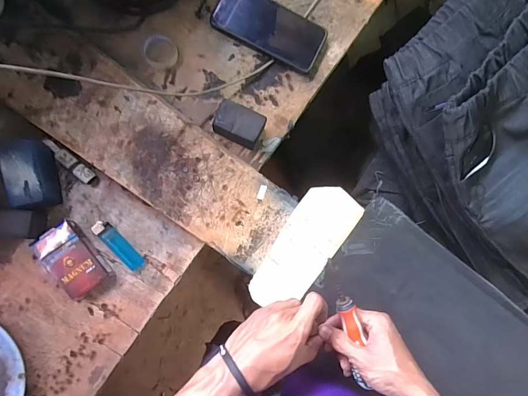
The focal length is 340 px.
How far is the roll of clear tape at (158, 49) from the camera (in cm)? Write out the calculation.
Opposite edges: (160, 33), (160, 70)
Actual size ≈ 5.3 cm
Apparent size = 70 - 33 = 37 px
Depth = focal length · actual size / apparent size = 340 · 5.3 / 37 = 48.7 cm
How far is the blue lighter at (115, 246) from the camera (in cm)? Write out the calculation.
Opposite edges: (96, 222), (142, 269)
Actual size ≈ 9.2 cm
Apparent size = √((142 - 96)² + (269 - 222)²) = 66 px
Depth = focal length · actual size / apparent size = 340 · 9.2 / 66 = 47.4 cm
